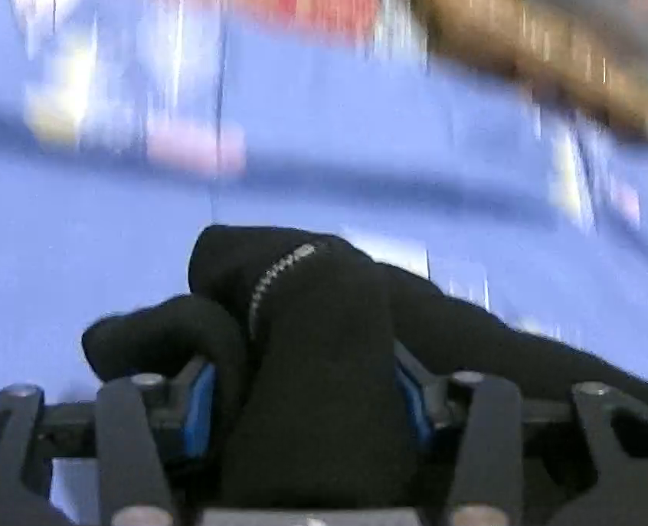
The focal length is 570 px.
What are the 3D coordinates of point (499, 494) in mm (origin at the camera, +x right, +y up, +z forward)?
(22, -30, 66)

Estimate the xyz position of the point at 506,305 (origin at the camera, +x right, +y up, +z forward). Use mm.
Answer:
(163, -39, 490)

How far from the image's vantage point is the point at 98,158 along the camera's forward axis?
16.39 inches

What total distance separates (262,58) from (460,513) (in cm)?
49.8

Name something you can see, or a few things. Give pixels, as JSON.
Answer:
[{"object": "zipper", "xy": [303, 251]}, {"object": "black pants", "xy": [312, 351]}]

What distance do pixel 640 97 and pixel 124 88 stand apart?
2.328 feet

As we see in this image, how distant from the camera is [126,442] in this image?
7.7 cm

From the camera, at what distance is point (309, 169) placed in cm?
48.8

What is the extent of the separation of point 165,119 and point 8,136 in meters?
0.132

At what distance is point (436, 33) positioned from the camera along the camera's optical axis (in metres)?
0.685

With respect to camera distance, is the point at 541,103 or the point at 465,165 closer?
the point at 465,165

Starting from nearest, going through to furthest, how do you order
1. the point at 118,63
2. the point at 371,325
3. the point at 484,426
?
the point at 484,426 < the point at 371,325 < the point at 118,63

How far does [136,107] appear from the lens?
44.1 centimetres

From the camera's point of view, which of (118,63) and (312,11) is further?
(312,11)

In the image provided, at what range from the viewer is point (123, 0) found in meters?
0.458

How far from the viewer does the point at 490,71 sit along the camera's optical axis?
67.3 cm

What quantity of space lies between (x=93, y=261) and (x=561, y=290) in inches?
17.00

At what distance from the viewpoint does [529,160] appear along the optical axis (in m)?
0.634
